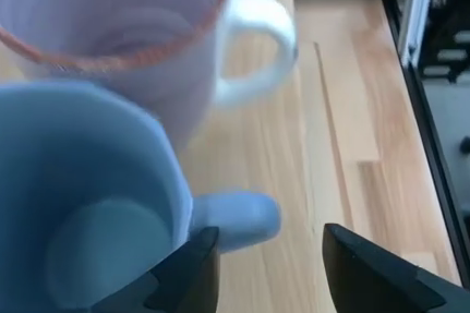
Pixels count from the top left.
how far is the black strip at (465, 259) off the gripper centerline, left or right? Right: 218 mm.
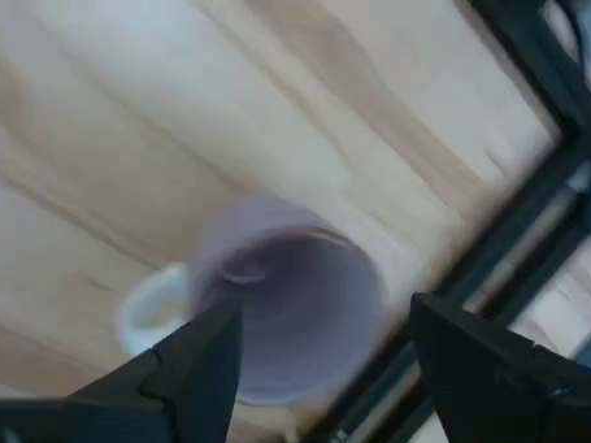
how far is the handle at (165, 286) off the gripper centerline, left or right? Left: 87 mm.
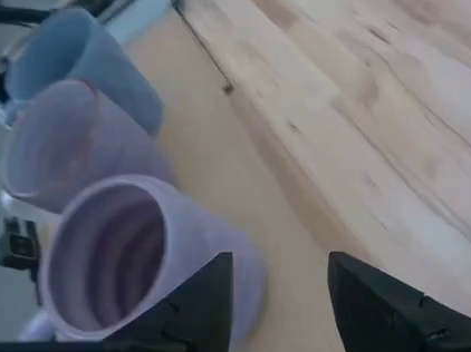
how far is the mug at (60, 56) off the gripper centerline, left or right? Left: 167 mm.
